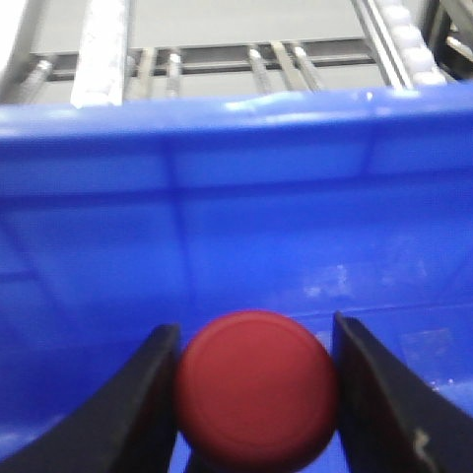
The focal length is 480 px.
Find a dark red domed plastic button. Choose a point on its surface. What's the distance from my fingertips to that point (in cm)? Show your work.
Where the fingertips would meet: at (259, 358), depth: about 11.7 cm
Dark red domed plastic button: at (257, 383), depth: about 9.7 cm
Forward = object depth - fingertip depth = 9.7 - 11.7 = -2.0 cm
Right of the fingertips: about -0.1 cm
Down from the fingertips: about 0.0 cm
Distance = sqrt(forward^2 + right^2 + down^2) = sqrt((-2.0)^2 + (-0.1)^2 + 0.0^2) = 2.0 cm
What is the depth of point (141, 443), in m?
0.078
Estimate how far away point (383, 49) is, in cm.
48.7
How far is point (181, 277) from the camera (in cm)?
23.0
